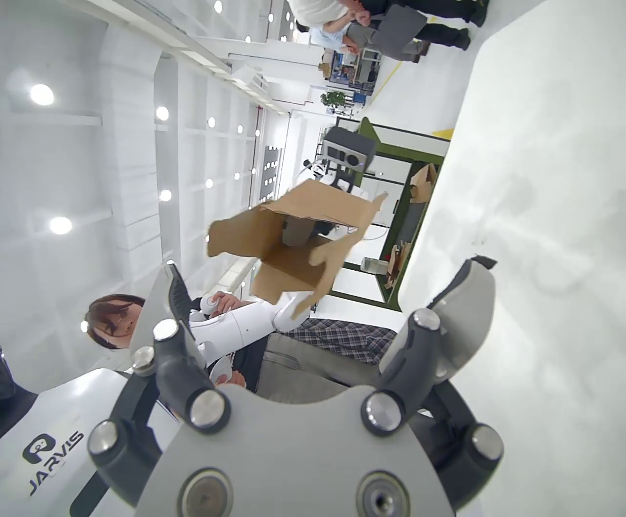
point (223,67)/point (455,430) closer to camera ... point (455,430)
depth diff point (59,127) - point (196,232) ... -7 ft
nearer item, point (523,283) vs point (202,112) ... point (523,283)
